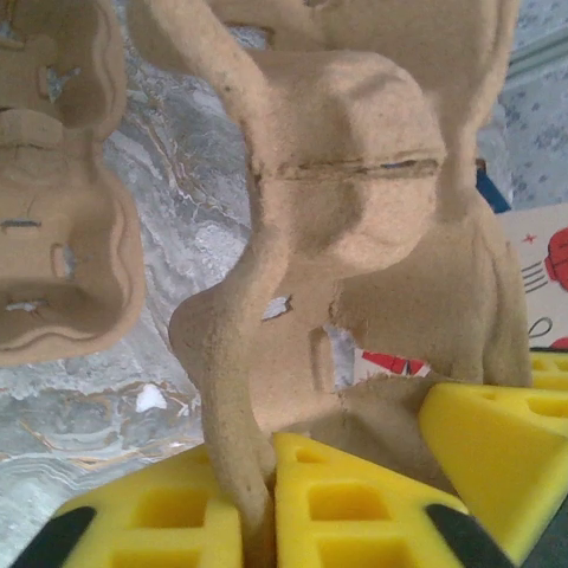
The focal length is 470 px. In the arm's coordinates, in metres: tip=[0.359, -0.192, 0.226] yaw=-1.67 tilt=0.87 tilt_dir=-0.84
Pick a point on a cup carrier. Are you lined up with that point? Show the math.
Cup carrier: at (340, 213)
Where the gripper would land if lowered straight down: (21, 392)
Error right in the picture ≈ -0.002 m
Error up in the picture ≈ 0.044 m
Picture right, in the arm's axes = (cos(yaw), sin(yaw)) = (cos(-1.67), sin(-1.67)) = (-0.099, -0.995)
Picture up, in the arm's axes = (-sin(yaw), cos(yaw)) = (0.995, -0.099)
Move = error right · picture right + error up · picture up = -0.002 · (-0.099, -0.995) + 0.044 · (0.995, -0.099) = (0.044, -0.002) m
Goal = tip + move = (0.359, -0.192) + (0.044, -0.002) = (0.403, -0.194) m
Distance to move = √(0.044² + (-0.002)²) = 0.044 m
Lined up (within 0.02 m)? 0.044 ≥ 0.02, so no
